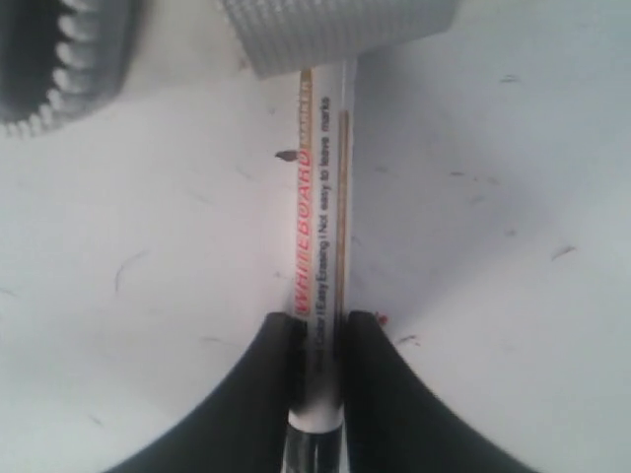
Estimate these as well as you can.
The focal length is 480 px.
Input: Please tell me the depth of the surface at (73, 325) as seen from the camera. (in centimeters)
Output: Approximately 11.0 centimeters.
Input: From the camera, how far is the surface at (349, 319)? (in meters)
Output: Depth: 0.111 meters.
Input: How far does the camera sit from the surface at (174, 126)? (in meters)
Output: 0.109 meters, roughly.
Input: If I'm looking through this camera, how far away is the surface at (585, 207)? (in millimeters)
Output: 137 millimeters from the camera.
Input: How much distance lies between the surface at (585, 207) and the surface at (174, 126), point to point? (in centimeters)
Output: 11.2 centimeters or so.
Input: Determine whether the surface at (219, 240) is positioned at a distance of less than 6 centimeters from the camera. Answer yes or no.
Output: no
